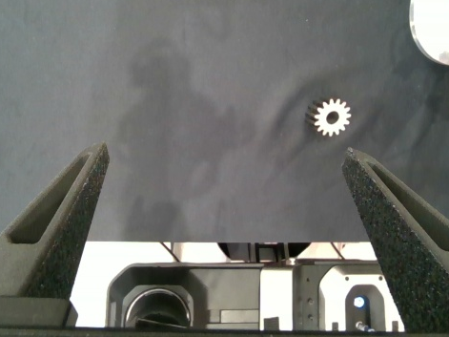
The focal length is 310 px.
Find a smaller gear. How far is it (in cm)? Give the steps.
Position in the image: (328, 115)
Edge pixels: (316, 101), (344, 129)
Span in pixels = √((344 - 316)² + (129 - 101)²) = 40 px
Real span ≈ 4.4 cm
Depth = focal length · real span / span in pixels = 310 · 4.4 / 40 = 34.1 cm
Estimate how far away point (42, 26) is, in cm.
30.7
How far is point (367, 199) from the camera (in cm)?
10.7
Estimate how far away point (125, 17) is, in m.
0.31
